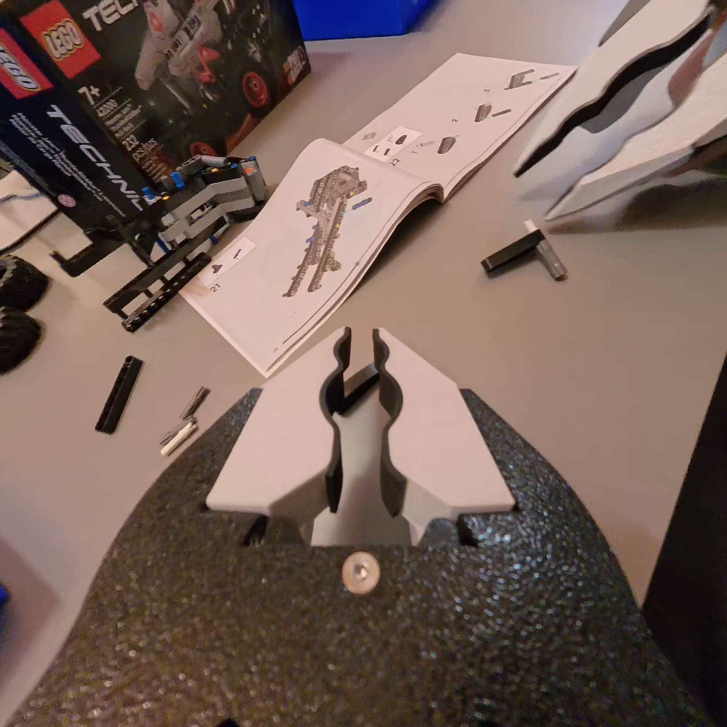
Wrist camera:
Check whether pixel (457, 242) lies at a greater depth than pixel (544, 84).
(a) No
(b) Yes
a

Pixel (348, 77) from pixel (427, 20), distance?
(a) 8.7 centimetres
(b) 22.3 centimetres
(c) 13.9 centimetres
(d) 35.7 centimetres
c

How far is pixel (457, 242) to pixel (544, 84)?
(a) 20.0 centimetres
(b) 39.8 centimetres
a

